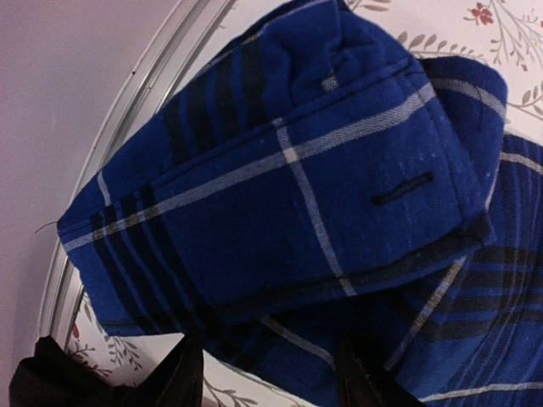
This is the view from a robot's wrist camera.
**Measure how far the blue plaid shirt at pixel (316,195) is from the gripper's fingertips. Reply in plain English.**
0.058 m, roughly.

**Am I, at my fingertips, closer than 0.07 m to the cloth at pixel (47,379)?**
No.

